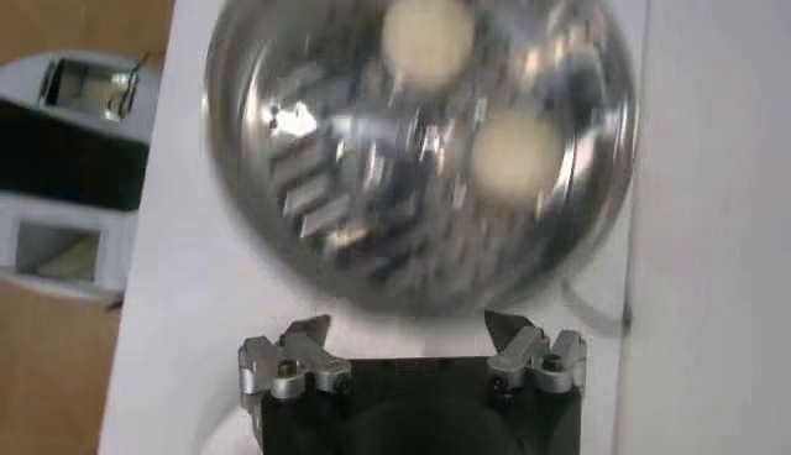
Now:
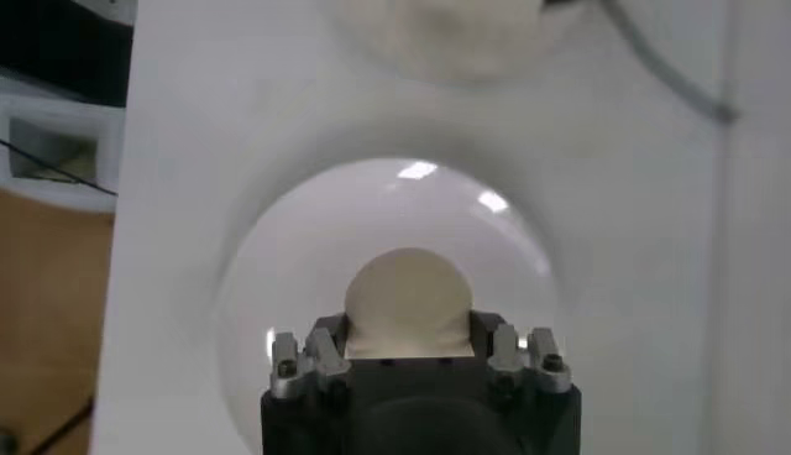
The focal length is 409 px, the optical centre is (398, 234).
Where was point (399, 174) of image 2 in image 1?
hidden
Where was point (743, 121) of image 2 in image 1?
[635, 327]
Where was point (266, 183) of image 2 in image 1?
[230, 379]
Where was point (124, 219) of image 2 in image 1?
[109, 408]
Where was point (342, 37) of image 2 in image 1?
hidden
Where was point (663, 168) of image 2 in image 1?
hidden
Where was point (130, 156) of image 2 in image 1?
[119, 354]
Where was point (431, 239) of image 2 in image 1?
hidden
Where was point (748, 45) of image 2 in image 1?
[643, 262]
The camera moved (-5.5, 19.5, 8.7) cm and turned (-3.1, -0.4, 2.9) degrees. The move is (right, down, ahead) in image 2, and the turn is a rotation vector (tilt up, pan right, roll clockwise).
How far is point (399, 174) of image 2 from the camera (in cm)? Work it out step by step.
Same point in image 1: hidden, so can't triangulate
Depth by eye ≈ 37.3 cm
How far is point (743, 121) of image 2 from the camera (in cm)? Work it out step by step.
Same point in image 1: (635, 327)
Lens distortion: small
Without the rotation = (635, 327) rotated by (3.1, 0.4, -2.9) degrees = (640, 292)
Shift in y = 292 − 121 = 171 px
Pixels from centre = 292 − 234 = 58 px
Depth = (focal length × move down − pixels from centre × move ahead) / shift = (409 × 19.5 − 58 × 8.7) / 171 = (7975.5 − 504.6) / 171 = 7470.9 / 171 = 43.7 cm
